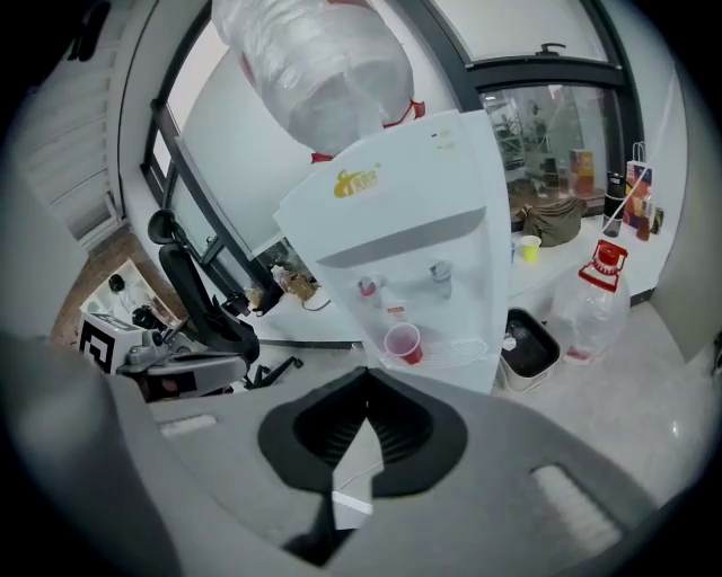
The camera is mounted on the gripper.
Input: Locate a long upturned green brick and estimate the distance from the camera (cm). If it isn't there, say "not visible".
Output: not visible
